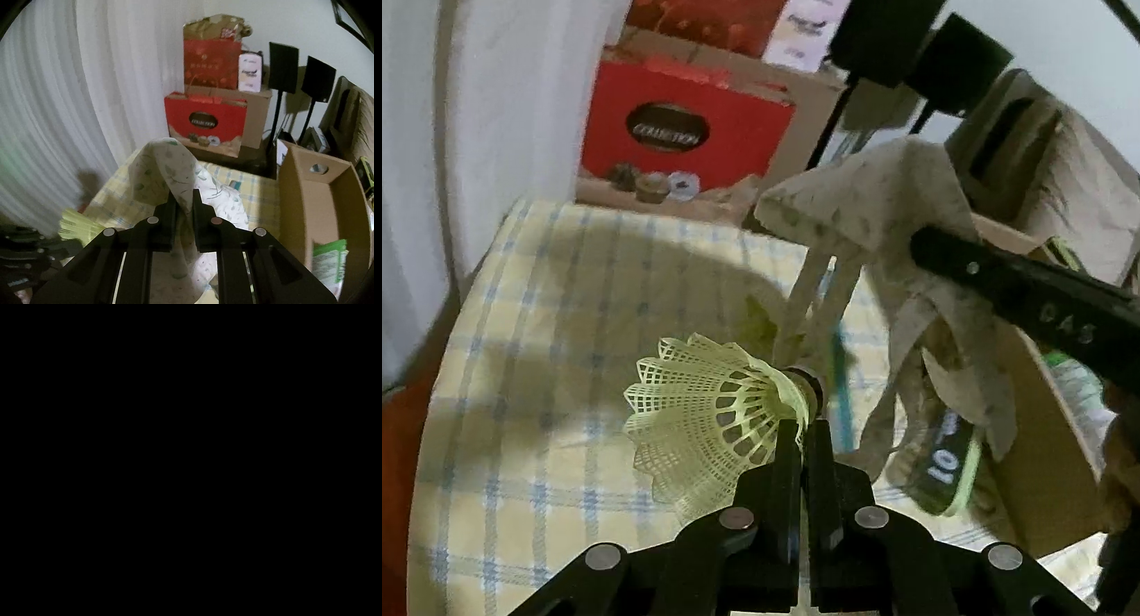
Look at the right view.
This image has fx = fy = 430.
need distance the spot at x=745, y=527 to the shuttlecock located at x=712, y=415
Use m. about 0.074 meters
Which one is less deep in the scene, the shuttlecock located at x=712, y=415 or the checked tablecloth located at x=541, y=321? the shuttlecock
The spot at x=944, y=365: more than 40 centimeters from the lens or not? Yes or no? no
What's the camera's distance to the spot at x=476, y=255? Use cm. about 29.4 centimeters
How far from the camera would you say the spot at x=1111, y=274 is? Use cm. about 98.0 centimeters
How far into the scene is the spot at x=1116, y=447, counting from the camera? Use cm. about 11.5 centimeters
